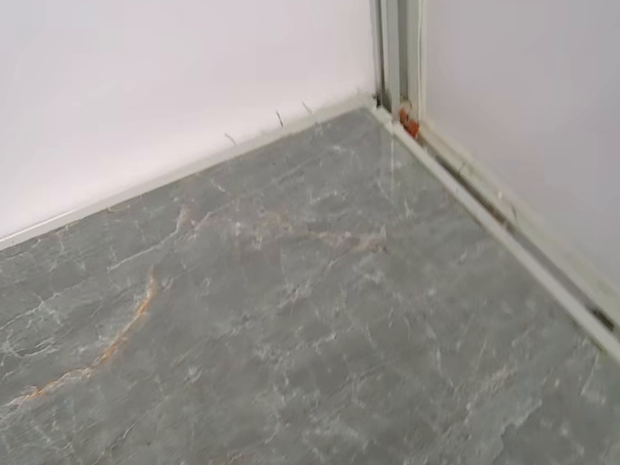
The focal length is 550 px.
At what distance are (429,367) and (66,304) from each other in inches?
10.05

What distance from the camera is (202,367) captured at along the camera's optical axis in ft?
1.08

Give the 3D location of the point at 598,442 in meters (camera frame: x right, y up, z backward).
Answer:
(0.140, -0.097, -0.263)

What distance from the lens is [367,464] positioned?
0.27 meters

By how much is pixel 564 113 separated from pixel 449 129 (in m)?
0.12

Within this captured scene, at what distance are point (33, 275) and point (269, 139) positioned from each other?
219 millimetres

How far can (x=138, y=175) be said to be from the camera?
0.49 meters

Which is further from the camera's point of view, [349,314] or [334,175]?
[334,175]

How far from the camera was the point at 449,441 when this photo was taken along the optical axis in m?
0.27

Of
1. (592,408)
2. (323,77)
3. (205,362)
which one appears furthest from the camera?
(323,77)

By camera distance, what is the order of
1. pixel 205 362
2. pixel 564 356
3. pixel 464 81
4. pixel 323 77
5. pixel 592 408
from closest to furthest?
pixel 592 408 → pixel 564 356 → pixel 205 362 → pixel 464 81 → pixel 323 77

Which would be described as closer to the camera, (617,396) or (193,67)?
(617,396)

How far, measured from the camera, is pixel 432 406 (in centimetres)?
28.8

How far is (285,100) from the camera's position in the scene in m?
0.52

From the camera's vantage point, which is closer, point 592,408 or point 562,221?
point 592,408

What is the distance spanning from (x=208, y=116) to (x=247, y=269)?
17.2cm

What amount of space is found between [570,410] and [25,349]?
33.8cm

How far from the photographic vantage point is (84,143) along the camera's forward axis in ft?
1.54

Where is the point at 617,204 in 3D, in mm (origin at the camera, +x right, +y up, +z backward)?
(168, 12, -314)

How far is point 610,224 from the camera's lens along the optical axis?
320mm

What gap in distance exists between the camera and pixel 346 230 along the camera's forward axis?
0.40 metres

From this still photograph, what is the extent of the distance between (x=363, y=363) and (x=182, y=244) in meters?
0.17

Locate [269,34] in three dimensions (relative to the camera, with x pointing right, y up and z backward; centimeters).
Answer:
(-3.5, 15.0, -48.6)
